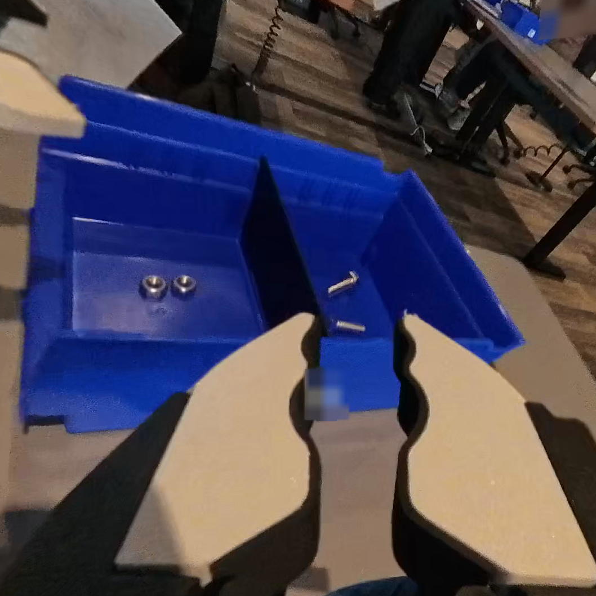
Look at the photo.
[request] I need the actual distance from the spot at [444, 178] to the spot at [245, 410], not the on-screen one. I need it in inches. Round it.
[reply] 118 inches
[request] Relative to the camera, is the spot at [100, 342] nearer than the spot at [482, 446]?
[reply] No
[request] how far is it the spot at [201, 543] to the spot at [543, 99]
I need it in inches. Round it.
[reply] 101 inches
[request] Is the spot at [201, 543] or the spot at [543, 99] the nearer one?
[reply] The spot at [201, 543]
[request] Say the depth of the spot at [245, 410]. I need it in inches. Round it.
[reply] 4 inches
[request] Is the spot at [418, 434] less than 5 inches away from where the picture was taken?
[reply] Yes
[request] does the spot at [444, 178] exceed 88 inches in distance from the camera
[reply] Yes
